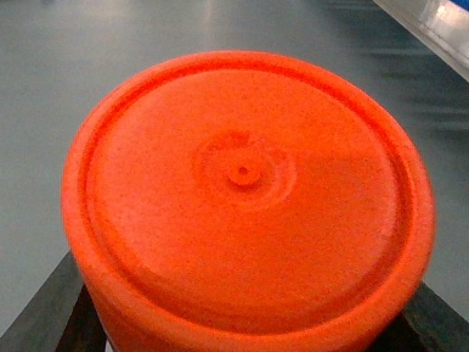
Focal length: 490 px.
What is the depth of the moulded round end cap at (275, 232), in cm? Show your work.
Actual size ≈ 4.7 cm
Opposite edges: (66, 232), (434, 232)
Size in the image = 434 - 66 = 368 px
Distance from the camera = focal length · actual size / size in the image = 490 · 4.7 / 368 = 6.3 cm
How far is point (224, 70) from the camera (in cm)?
7.1
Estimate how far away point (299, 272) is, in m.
0.06
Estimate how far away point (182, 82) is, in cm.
7.0
